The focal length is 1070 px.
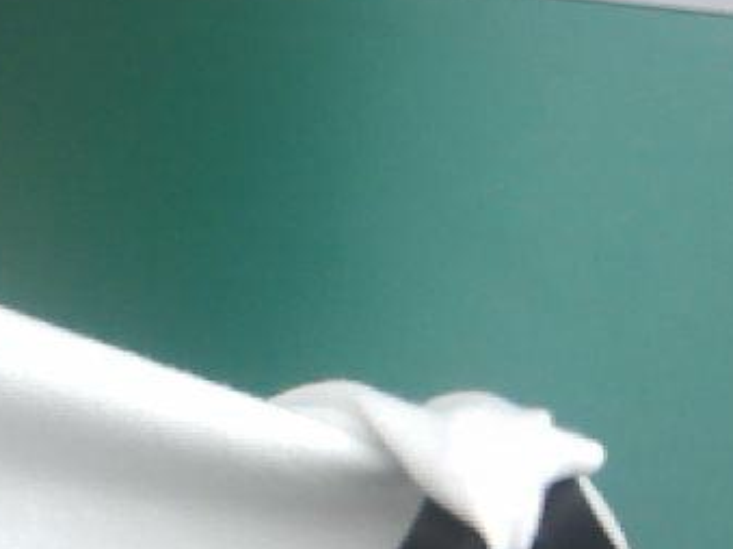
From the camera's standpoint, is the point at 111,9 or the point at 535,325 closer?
the point at 535,325

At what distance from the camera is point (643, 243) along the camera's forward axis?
55.6 centimetres

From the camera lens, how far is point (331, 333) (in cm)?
54.5

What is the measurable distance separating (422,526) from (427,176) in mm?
492

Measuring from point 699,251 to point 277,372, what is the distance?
22.8 cm

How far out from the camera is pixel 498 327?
1.767 ft

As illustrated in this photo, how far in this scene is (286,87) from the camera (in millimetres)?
623

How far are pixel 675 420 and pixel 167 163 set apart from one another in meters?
0.306

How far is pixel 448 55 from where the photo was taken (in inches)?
24.63

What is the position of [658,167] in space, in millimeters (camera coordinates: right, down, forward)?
(161, -59, 579)

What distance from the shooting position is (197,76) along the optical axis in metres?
0.632

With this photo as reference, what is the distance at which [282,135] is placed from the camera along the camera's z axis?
60.8cm

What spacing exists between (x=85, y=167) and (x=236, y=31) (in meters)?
0.121

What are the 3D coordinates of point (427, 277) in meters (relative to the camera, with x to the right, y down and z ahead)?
(0.032, 0.002, 0.556)

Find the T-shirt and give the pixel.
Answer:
(55, 509)

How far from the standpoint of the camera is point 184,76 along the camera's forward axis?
632 millimetres

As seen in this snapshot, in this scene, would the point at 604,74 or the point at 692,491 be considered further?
the point at 604,74
